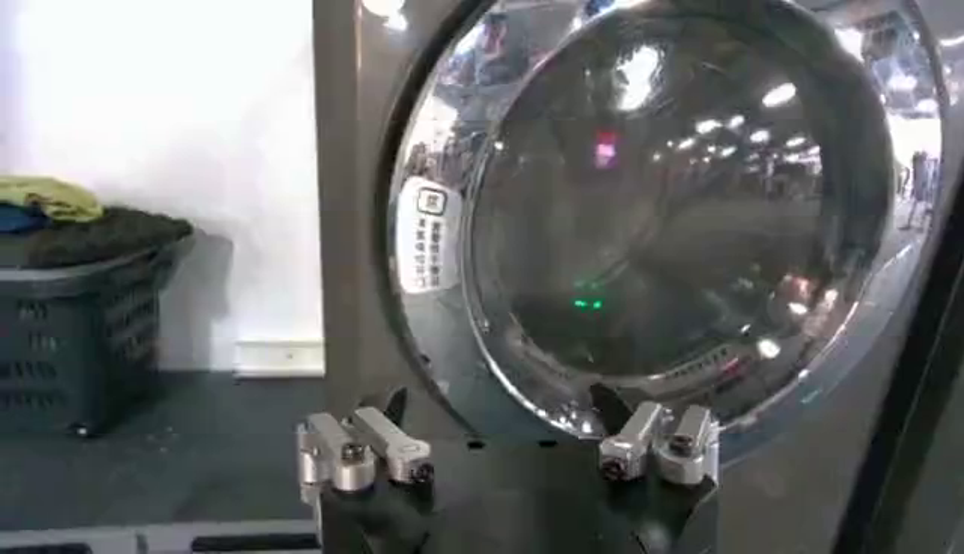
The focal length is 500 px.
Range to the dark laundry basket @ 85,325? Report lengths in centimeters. 87.2 centimeters
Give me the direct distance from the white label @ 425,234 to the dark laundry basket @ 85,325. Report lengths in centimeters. 80.8 centimeters
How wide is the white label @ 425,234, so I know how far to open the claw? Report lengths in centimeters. 5.0 centimeters
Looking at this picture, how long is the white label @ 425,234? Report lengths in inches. 3.7 inches
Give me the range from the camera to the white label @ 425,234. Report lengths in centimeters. 41.5 centimeters
